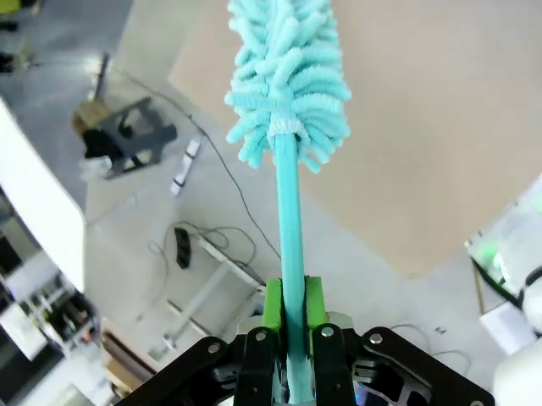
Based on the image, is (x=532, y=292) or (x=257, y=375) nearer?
(x=257, y=375)

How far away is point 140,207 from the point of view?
7.154 ft

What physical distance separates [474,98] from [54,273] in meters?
5.15

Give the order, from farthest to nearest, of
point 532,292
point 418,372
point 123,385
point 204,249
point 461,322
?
point 204,249
point 461,322
point 123,385
point 532,292
point 418,372

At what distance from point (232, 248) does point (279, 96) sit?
6.109 feet

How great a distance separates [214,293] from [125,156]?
125.7 centimetres

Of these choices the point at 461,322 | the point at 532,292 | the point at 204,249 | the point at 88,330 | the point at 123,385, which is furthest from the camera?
the point at 88,330

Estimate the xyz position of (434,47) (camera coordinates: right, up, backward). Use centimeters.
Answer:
(22.0, 22.2, -34.3)

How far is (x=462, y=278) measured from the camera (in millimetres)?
1402

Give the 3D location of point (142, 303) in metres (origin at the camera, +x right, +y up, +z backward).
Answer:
(-1.371, -0.980, -2.890)

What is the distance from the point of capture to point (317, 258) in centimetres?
170.7

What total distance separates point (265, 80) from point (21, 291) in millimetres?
4930

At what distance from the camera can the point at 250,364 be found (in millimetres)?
90

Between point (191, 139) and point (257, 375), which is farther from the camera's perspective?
point (191, 139)

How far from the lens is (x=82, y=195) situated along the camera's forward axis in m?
2.49

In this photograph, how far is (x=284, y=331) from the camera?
0.411 ft

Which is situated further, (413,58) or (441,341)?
(441,341)

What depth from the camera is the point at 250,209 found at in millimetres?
1752

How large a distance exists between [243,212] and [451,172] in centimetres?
144.9

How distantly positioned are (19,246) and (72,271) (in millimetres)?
4586

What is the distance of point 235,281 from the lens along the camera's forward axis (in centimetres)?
208.5

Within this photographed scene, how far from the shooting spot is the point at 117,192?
7.334 ft

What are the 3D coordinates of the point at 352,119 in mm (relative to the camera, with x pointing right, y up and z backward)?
(117, 134, -441)
